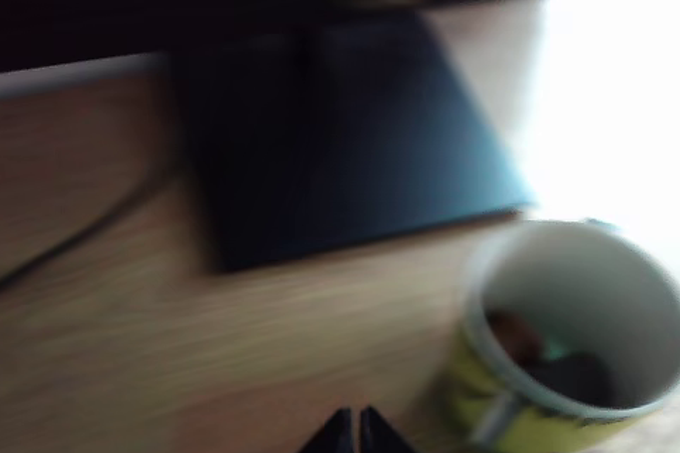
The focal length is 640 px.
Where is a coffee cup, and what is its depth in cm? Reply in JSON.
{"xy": [573, 342], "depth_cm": 31.6}
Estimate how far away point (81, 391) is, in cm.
30.8
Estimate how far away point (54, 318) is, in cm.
33.5
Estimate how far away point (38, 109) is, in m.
0.45
